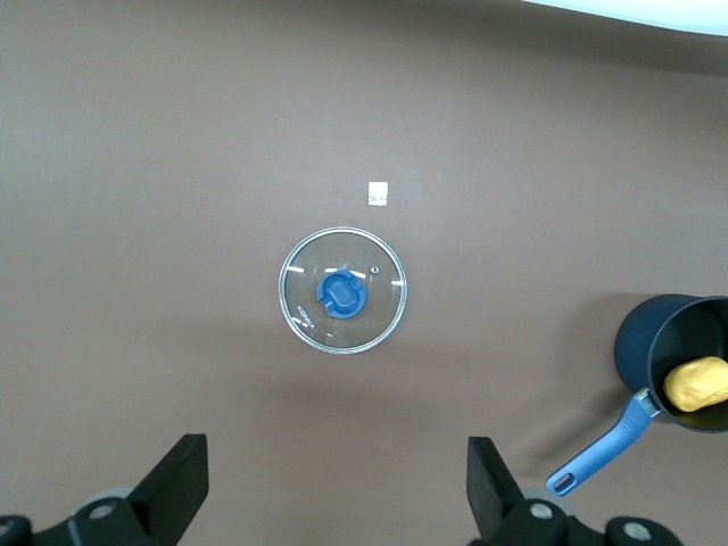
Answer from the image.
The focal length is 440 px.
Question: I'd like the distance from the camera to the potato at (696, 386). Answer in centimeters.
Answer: About 56.0 centimeters.

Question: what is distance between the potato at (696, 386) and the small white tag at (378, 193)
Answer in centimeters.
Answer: About 48.0 centimeters.

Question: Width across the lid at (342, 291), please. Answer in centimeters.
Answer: About 17.1 centimeters.

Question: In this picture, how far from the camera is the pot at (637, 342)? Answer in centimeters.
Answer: About 55.8 centimeters.

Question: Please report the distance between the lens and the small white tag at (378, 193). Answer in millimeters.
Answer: About 589 millimeters.

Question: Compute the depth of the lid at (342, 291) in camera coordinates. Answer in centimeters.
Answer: About 54.9 centimeters.

